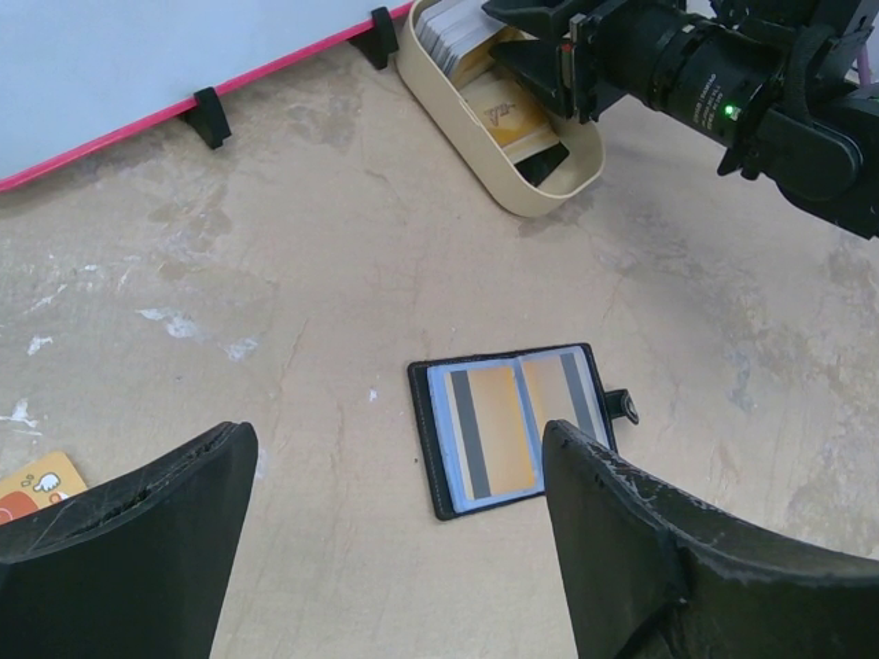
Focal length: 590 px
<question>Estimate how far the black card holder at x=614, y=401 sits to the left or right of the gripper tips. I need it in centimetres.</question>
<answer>Right 15.1 cm</answer>
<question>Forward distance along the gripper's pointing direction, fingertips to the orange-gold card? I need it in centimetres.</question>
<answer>Approximately 6.2 cm</answer>
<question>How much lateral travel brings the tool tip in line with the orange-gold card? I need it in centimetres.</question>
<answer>Left 18.2 cm</answer>
